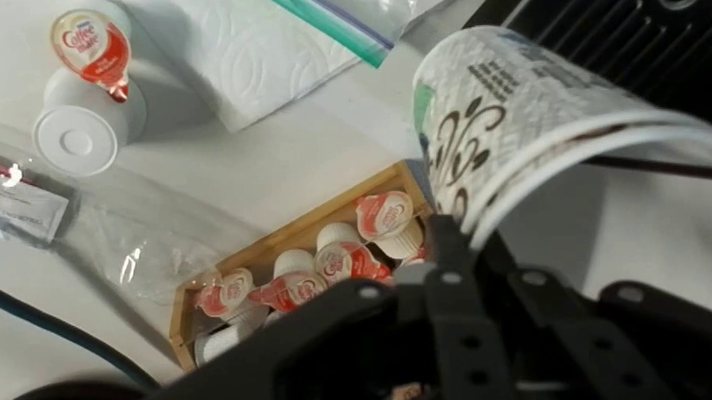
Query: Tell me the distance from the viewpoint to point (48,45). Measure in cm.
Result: 28.8 centimeters
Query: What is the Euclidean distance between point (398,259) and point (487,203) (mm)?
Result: 199 millimeters
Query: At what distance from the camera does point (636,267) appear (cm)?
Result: 21.6 centimeters
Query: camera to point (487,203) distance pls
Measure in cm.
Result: 16.0 centimeters
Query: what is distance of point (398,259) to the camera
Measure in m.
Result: 0.356 meters
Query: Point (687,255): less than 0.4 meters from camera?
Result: yes
